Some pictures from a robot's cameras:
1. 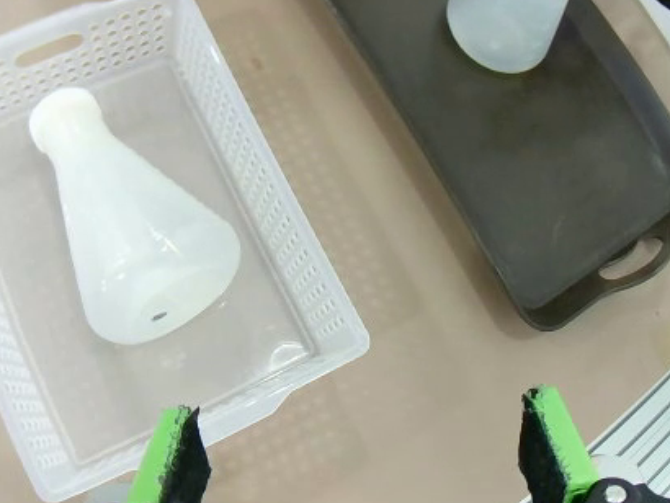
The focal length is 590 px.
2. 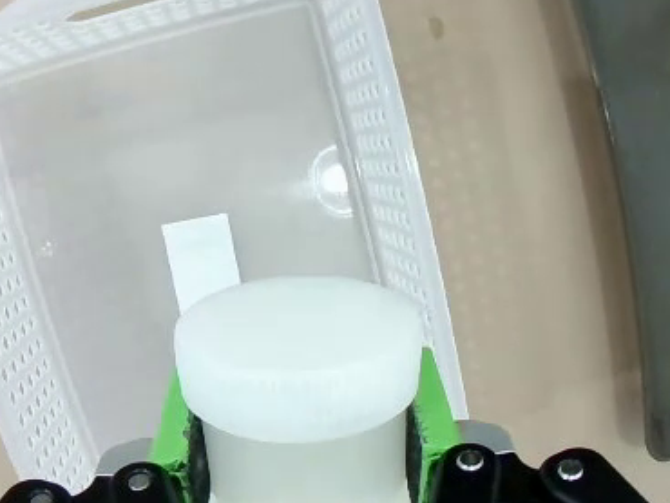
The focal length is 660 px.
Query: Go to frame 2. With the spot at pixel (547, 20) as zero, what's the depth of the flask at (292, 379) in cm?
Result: -23.5 cm.
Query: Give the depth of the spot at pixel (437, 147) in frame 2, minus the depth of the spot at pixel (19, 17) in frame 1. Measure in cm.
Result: -7.4 cm.
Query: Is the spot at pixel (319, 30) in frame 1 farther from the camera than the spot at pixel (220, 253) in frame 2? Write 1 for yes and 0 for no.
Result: 1
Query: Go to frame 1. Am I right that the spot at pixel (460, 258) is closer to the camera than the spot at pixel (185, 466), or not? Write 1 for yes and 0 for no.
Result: 0
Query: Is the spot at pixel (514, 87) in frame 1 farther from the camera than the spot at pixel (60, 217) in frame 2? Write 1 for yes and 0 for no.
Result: 1
